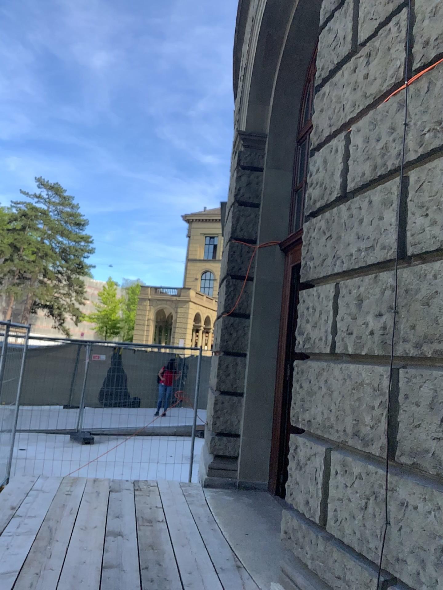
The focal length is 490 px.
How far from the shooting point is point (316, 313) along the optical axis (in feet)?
10.8

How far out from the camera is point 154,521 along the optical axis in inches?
181

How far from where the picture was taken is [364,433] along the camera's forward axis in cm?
262

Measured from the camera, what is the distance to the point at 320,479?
296cm

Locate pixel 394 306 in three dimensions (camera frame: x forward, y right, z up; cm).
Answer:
(252, 89, -9)

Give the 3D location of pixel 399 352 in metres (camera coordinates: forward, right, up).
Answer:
(2.44, 0.88, -0.32)

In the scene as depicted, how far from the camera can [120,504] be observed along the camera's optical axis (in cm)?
497

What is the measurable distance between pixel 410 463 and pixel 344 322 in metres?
0.92

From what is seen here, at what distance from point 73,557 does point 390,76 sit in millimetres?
3944

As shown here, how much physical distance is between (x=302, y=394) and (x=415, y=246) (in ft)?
4.46

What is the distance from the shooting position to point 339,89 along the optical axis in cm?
341

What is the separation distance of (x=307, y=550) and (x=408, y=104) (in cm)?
265

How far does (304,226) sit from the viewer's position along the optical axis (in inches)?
142

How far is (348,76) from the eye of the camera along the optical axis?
3.31 m

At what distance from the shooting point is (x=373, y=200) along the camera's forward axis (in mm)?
2836

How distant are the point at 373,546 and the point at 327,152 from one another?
2.45m

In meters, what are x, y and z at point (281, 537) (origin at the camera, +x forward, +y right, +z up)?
(3.36, 0.41, -1.69)
